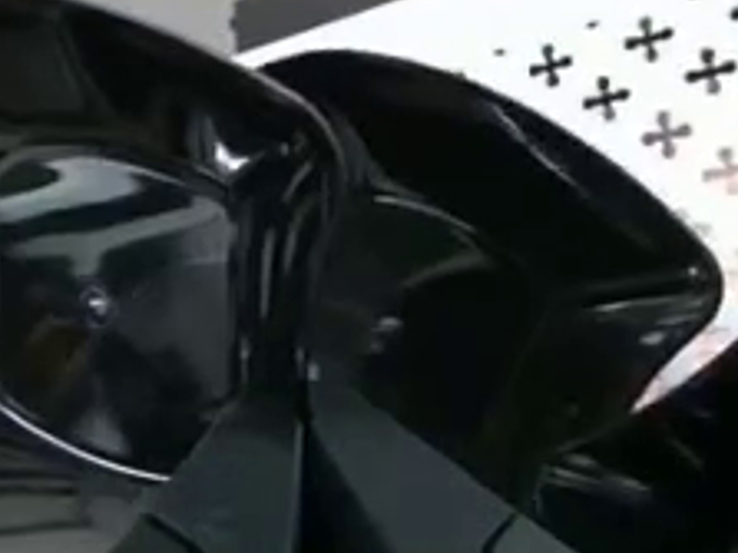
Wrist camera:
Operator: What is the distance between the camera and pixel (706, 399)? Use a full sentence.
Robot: The range from the camera to pixel (706, 399) is 13.1 centimetres.
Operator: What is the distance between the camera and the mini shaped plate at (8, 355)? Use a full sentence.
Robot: The range from the camera to the mini shaped plate at (8, 355) is 12.9 centimetres.
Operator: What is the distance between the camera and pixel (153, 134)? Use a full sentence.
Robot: The range from the camera to pixel (153, 134) is 12.6 centimetres.
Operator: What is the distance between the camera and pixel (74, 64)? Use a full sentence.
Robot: The range from the camera to pixel (74, 64) is 12.5 centimetres.
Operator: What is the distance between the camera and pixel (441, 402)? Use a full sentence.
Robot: The range from the camera to pixel (441, 402) is 13.9 centimetres.
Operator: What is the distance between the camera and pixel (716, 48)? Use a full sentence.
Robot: The range from the camera to pixel (716, 48) is 17.4 centimetres.
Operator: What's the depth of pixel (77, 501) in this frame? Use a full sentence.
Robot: The camera sees pixel (77, 501) at a depth of 12.8 centimetres.
